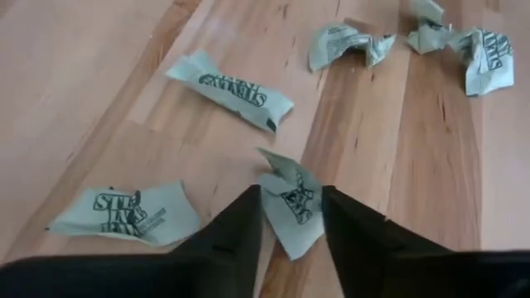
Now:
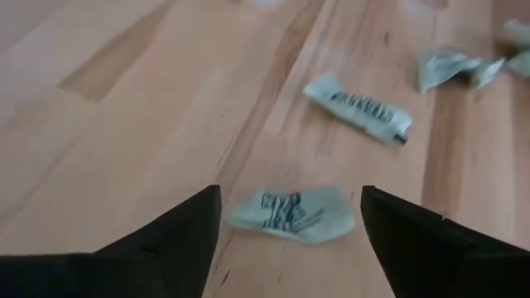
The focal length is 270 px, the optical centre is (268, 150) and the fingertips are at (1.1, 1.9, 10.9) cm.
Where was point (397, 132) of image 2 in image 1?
[269, 118]
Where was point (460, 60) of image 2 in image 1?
[350, 35]
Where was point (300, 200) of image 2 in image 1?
[139, 200]
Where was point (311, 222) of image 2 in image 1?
[155, 223]
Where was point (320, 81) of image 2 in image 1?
[189, 62]
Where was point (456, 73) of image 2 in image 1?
[346, 50]
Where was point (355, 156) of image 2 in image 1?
[226, 145]
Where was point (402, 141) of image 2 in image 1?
[273, 128]
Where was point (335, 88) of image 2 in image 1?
[204, 69]
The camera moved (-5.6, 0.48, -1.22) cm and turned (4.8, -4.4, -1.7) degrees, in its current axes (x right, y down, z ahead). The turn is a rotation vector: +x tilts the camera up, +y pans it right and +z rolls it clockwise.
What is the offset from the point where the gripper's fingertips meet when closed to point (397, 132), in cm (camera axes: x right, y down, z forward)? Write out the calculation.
Match in image 1: (269, 118)
Lens distortion: small
Without the rotation = (269, 118) rotated by (-4.8, 4.4, 1.7) degrees = (290, 141)
Disparity in x = 290 − 397 = -107 px
Pixels from centre = 290 − 268 = 22 px
Depth = (focal length × move right − pixels from centre × move ahead) / disparity = (270 × (-5.6) − 22 × (-1.22)) / (-107) = (-1512 − (-26.84)) / (-107) = -1485.16 / (-107) = 13.9 cm
Right of the camera = (x − centre x) × depth / focal length = (397 − 268) × 13.9 / 270 = 6.6 cm
Down from the camera = (y − centre y) × depth / focal length = (132 − 150) × 13.9 / 270 = -0.9 cm
Offset = (right, down, depth) − fingertips = (6.6, -0.9, 13.9) − (1.1, 1.9, 10.9) = (5.5, -2.8, 3.0) cm
If I closed now, would that point be between the fingertips? no
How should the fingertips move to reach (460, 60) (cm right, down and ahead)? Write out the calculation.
Match in image 1: (350, 35)
Lens distortion: small
Without the rotation = (350, 35) rotated by (-4.8, 4.4, 1.7) degrees = (373, 61)
Disparity in x = 373 − 460 = -87 px
Pixels from centre = 373 − 268 = 105 px
Depth = (focal length × move right − pixels from centre × move ahead) / disparity = (270 × (-5.6) − 105 × (-1.22)) / (-87) = (-1512 − (-128.1)) / (-87) = -1383.9 / (-87) = 15.9 cm
Right of the camera = (x − centre x) × depth / focal length = (460 − 268) × 15.9 / 270 = 11.3 cm
Down from the camera = (y − centre y) × depth / focal length = (60 − 150) × 15.9 / 270 = -5.3 cm
Offset = (right, down, depth) − fingertips = (11.3, -5.3, 15.9) − (1.1, 1.9, 10.9) = (10.2, -7.2, 5.0) cm
If I closed now, would that point be between the fingertips? no
